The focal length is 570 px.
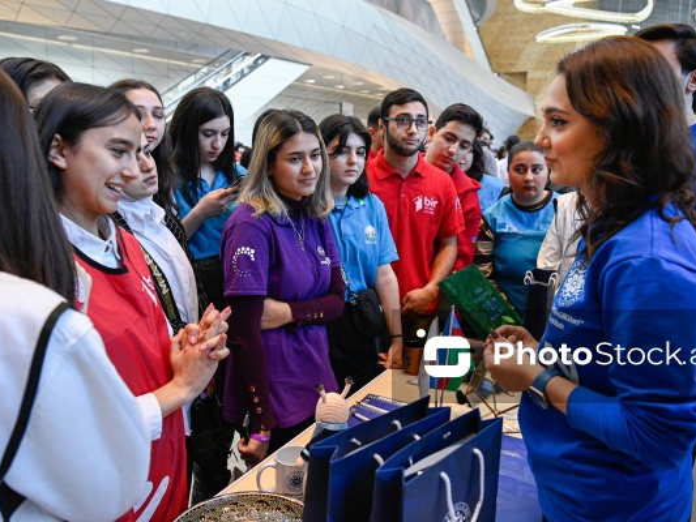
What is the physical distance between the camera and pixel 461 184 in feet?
10.6

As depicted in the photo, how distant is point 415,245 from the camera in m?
2.86

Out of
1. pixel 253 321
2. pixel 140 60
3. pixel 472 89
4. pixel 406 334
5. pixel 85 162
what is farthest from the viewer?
pixel 472 89

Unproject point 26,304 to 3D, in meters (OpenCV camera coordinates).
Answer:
(-0.38, 0.05, 0.69)

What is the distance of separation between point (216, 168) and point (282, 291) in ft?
3.40

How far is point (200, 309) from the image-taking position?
2108mm

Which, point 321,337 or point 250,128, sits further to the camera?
point 250,128

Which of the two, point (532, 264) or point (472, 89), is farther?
point (472, 89)

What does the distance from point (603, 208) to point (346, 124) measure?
1.71m

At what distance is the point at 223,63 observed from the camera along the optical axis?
1310 centimetres

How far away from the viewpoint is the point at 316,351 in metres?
2.01

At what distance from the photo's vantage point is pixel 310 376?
1.98m

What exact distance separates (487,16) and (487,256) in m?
24.3

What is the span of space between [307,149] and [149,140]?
568 millimetres

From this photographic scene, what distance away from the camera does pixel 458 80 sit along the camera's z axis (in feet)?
60.4

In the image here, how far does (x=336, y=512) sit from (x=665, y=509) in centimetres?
59

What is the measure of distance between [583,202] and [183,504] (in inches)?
47.3

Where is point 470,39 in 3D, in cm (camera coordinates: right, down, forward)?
(483, -870, 2242)

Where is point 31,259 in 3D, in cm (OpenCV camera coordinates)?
(-43, 0, 79)

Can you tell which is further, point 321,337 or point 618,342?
point 321,337

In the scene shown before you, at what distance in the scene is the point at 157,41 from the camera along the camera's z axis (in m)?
12.5

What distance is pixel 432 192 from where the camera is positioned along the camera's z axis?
2.87 metres

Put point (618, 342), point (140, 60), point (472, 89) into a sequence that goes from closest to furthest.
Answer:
point (618, 342), point (140, 60), point (472, 89)
